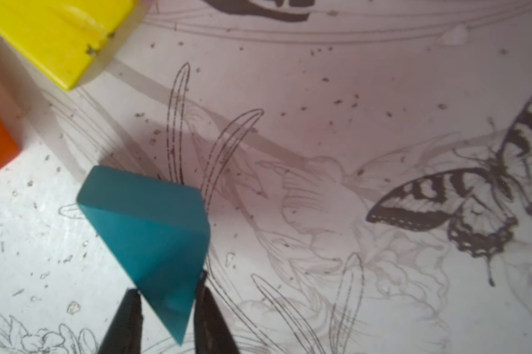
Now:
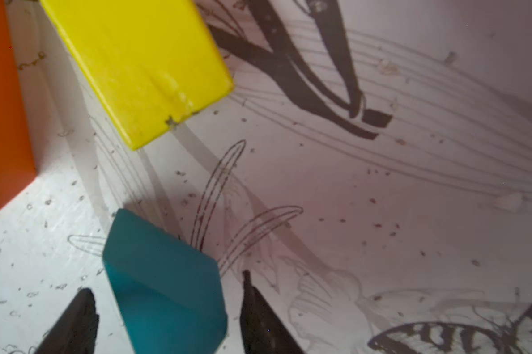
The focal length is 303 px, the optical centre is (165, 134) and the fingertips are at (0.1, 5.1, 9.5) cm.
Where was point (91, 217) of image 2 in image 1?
[73, 184]
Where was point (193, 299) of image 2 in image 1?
[177, 221]
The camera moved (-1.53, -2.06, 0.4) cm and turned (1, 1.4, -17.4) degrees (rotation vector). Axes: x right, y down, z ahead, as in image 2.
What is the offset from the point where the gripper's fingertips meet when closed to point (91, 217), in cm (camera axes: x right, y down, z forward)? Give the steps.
Match in image 1: (73, 184)
Lens distortion: small
With the camera's turn undone = (73, 184) rotated by (-1, -1.4, 17.4) degrees = (53, 159)
Shift in y = 159 - 217 = -58 px
Pixels from centre = 159 - 134 = 25 px
Depth = (focal length * move down - pixels from centre * move ahead) / shift = (303 * (-2.06) - 25 * 0.4) / (-58) = (-624.18 - 10) / (-58) = -634.18 / (-58) = 10.9 cm
Right of the camera ≈ -2.7 cm
Down from the camera ≈ 2.8 cm
From the fingertips = (right, down, depth) - fingertips = (-2.7, 2.8, 10.9) - (0.1, 5.1, 9.5) = (-2.8, -2.3, 1.4) cm
If I closed now, would that point be between the fingertips? no
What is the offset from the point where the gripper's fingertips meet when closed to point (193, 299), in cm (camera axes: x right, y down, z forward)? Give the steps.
Match in image 1: (177, 221)
Lens distortion: small
With the camera's turn undone = (177, 221) rotated by (-1, -1.4, 17.4) degrees = (142, 225)
Shift in y = 225 - 299 = -74 px
Pixels from centre = 225 - 134 = 91 px
Depth = (focal length * move down - pixels from centre * move ahead) / shift = (303 * (-2.06) - 91 * 0.4) / (-74) = (-624.18 - 36.4) / (-74) = -660.58 / (-74) = 8.9 cm
Right of the camera ≈ 0.8 cm
Down from the camera ≈ 4.5 cm
From the fingertips = (right, down, depth) - fingertips = (0.8, 4.5, 8.9) - (0.1, 5.1, 9.5) = (0.7, -0.6, -0.6) cm
If I closed now, would that point be between the fingertips? yes
